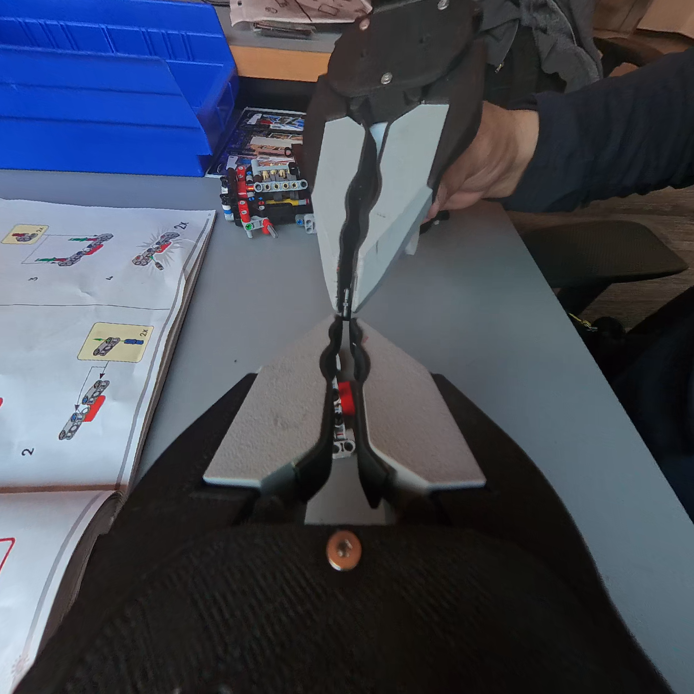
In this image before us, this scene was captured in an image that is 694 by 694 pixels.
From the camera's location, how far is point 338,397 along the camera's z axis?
19.0 centimetres

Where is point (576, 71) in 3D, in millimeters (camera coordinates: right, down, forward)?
(591, -711, 750)

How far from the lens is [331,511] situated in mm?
158

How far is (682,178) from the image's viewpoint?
25.8cm

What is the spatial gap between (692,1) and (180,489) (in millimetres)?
6433

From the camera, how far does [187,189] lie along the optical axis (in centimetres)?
31.3

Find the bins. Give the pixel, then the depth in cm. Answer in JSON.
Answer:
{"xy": [105, 86], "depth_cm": 25.0}

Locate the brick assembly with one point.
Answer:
(268, 199)

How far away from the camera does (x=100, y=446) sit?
16.3cm

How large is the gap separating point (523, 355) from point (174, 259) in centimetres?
29.0

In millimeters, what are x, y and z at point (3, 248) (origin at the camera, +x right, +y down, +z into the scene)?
(-282, -81, 239)

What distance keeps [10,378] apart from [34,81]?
0.851ft

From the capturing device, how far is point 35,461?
157 mm

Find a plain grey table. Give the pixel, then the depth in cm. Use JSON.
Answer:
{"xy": [469, 338], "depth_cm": 22.9}

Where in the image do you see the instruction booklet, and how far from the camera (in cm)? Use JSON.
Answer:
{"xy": [94, 319], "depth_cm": 20.2}

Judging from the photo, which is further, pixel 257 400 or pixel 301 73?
pixel 301 73

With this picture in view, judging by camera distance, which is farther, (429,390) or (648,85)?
(648,85)

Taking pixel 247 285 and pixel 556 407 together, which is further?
pixel 247 285

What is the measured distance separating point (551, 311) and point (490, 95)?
82.2 cm

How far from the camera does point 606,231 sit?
36.8 cm

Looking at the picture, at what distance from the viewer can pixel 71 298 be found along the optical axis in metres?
0.210
